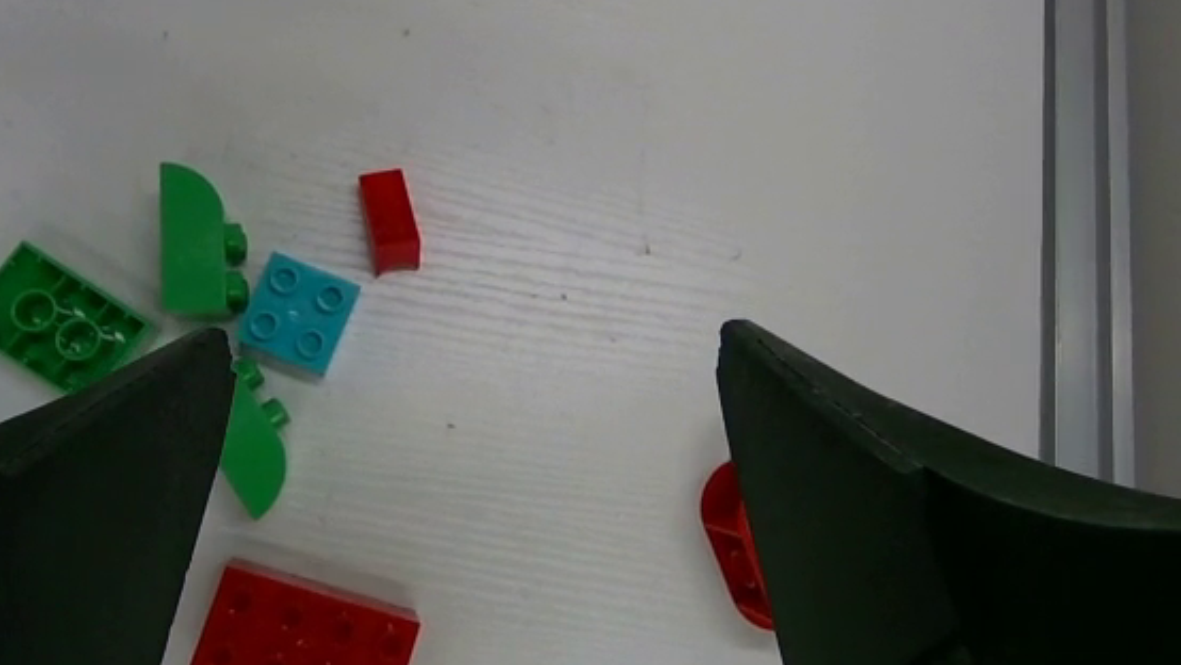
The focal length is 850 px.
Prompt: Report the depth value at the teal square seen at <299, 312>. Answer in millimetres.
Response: about 273mm

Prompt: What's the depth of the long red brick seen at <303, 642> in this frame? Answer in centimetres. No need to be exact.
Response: about 25cm

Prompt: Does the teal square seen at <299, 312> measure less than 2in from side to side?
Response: yes

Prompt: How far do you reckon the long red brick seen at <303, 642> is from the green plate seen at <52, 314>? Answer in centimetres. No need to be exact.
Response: about 13cm

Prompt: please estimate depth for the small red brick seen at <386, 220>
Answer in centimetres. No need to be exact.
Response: about 29cm

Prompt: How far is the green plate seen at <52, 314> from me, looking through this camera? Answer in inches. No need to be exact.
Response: about 10in

